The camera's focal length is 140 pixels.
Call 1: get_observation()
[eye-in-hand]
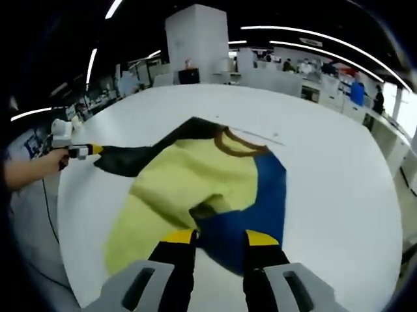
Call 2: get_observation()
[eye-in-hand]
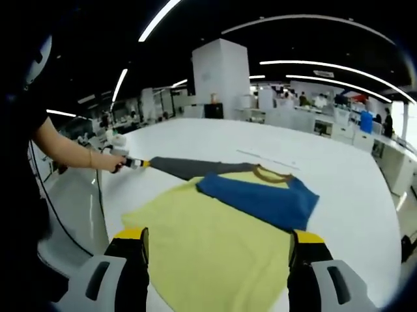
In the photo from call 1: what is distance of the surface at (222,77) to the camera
Depth: 92.9 inches.
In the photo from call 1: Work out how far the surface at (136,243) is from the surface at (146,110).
It's about 25.4 inches.
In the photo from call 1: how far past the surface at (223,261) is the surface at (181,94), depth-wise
Looks like 23.7 inches.
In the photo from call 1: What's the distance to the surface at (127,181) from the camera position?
About 9.7 inches.
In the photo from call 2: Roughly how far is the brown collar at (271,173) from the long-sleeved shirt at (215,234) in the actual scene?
Close to 10.5 inches.
